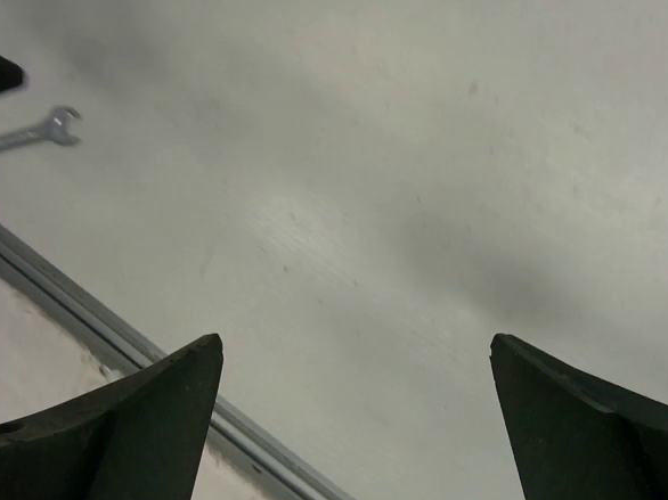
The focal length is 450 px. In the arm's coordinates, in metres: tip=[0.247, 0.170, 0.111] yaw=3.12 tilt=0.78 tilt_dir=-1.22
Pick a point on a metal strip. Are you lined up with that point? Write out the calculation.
Metal strip: pixel (257, 455)
Spot straight below the gripper: (428, 288)
Offset right in the image ≈ -0.126 m
Offset up in the image ≈ -0.131 m
Image right, in the arm's axes = (cos(yaw), sin(yaw)) = (cos(3.12), sin(3.12)) = (-1.000, 0.022)
Image up, in the arm's axes = (-sin(yaw), cos(yaw)) = (-0.022, -1.000)
Move = offset right * image right + offset up * image up = -0.126 * (-1.000, 0.022) + (-0.131) * (-0.022, -1.000) = (0.129, 0.128) m
Target = tip + move = (0.247, 0.170) + (0.129, 0.128) = (0.376, 0.298) m
Length of the move = sqrt(0.129^2 + 0.128^2) = 0.182 m
Lined up (within 0.02 m)? 0.182 >= 0.02, so no
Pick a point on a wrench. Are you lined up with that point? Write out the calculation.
Wrench: pixel (51, 130)
Spot straight below the gripper: (428, 288)
Offset right in the image ≈ -0.299 m
Offset up in the image ≈ 0.114 m
Image right, in the arm's axes = (cos(yaw), sin(yaw)) = (cos(3.12), sin(3.12)) = (-1.000, 0.022)
Image up, in the arm's axes = (-sin(yaw), cos(yaw)) = (-0.022, -1.000)
Move = offset right * image right + offset up * image up = -0.299 * (-1.000, 0.022) + 0.114 * (-0.022, -1.000) = (0.296, -0.121) m
Target = tip + move = (0.247, 0.170) + (0.296, -0.121) = (0.543, 0.049) m
Length of the move = sqrt(0.296^2 + (-0.121)^2) = 0.320 m
Lined up (within 0.02 m)? 0.320 >= 0.02, so no
